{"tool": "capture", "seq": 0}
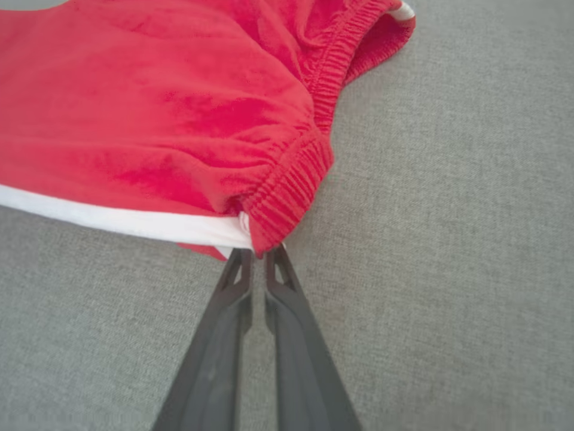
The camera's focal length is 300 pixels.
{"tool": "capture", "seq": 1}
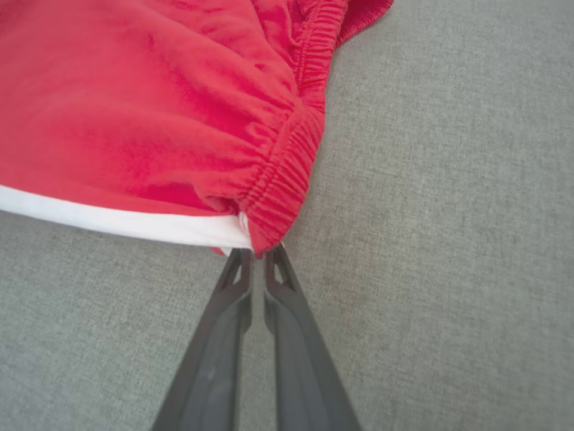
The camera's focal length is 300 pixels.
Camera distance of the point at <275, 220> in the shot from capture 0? 96 mm
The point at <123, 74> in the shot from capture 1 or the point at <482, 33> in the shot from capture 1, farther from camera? The point at <482, 33> in the shot from capture 1
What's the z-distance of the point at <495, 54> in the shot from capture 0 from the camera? 187 mm
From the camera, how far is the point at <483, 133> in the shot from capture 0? 160 mm
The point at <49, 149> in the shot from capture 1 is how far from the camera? 128 mm
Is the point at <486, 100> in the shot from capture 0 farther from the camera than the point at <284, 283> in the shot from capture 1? Yes
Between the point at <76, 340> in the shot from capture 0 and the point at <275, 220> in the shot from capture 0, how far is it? 112 mm
